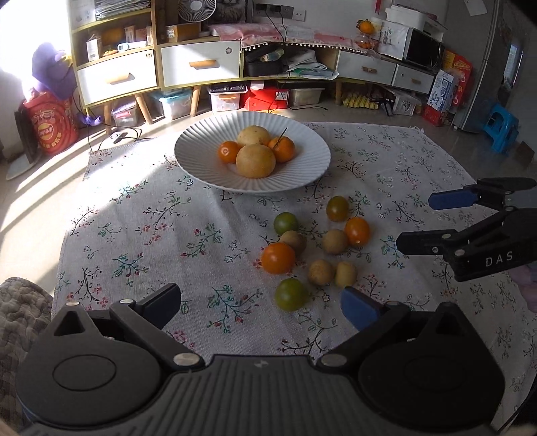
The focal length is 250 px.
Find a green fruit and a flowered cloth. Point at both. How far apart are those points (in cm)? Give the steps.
Green fruit: pixel (291, 294), depth: about 19.7 cm
Flowered cloth: pixel (168, 215), depth: about 26.4 cm
Difference in the image plane: about 14.5 cm
Depth difference = 26.4 - 19.7 = 6.7 cm
Total distance = sqrt(difference in the image plane^2 + depth difference^2) = sqrt(14.5^2 + 6.7^2) = 16.0 cm
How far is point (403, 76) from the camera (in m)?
1.192
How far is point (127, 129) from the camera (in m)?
1.011
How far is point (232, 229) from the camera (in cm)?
26.1
